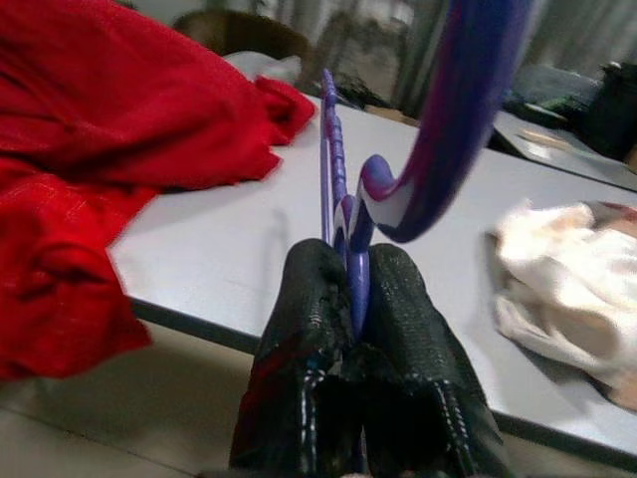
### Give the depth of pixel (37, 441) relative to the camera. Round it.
Roughly 82 cm from the viewpoint.

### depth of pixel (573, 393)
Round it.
Roughly 27 cm from the viewpoint.

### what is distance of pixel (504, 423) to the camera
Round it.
Its depth is about 24 cm.

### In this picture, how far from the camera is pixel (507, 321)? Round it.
31 cm from the camera.

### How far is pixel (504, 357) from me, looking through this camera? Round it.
It's 29 cm away.

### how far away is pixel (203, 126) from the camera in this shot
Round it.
Looks like 36 cm.

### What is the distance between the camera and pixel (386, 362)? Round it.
That's 6 cm.

